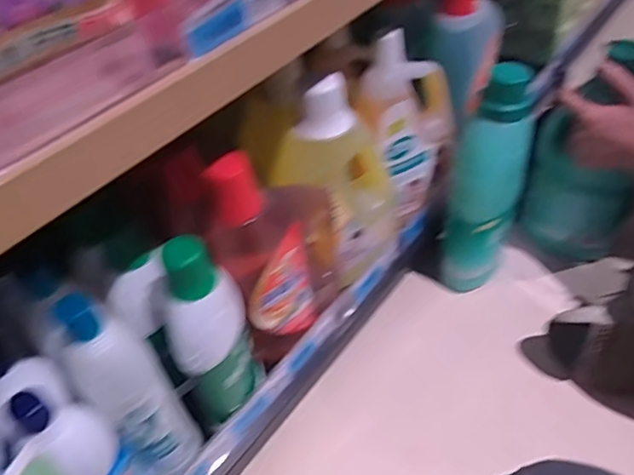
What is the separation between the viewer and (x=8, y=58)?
0.887 feet

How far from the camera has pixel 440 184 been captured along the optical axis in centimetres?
76.9

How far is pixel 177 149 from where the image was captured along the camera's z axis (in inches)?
19.23

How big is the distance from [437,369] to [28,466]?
2.076 ft

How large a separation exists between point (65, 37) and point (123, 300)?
28.1cm

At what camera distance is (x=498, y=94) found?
63.2cm

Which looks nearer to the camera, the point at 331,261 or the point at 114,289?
the point at 114,289

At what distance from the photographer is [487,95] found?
2.098 feet

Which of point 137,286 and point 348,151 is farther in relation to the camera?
point 348,151

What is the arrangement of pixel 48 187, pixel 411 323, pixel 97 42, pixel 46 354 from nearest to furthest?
pixel 97 42 < pixel 48 187 < pixel 46 354 < pixel 411 323

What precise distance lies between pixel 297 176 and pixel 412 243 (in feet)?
0.694

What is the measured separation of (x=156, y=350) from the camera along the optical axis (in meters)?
0.490

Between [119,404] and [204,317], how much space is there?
3.97 inches

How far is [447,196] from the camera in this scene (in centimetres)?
76.8

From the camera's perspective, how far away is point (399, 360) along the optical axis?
0.850 meters

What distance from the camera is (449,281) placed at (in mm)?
813

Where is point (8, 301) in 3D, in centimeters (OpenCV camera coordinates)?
(-28.0, 5.8, 48.9)

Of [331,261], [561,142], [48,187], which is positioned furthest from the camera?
[561,142]

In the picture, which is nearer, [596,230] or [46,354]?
[46,354]

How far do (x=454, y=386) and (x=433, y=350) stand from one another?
6.1 cm

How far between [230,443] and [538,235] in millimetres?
561

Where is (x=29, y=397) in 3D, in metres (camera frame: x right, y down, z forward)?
(-0.210, 0.117, 0.394)

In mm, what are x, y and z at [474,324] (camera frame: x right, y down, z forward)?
(235, 130, 806)
